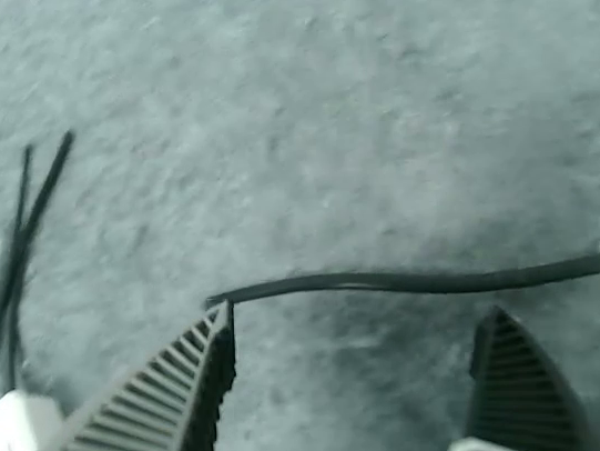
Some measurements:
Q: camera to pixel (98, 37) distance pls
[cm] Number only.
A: 25.0
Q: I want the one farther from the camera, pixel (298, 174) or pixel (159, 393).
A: pixel (298, 174)
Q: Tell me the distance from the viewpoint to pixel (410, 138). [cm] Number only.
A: 17.2
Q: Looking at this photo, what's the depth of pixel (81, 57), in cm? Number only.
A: 24.9
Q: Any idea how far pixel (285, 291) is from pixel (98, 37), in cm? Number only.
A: 17.2
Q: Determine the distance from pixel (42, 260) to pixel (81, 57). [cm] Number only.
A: 10.6
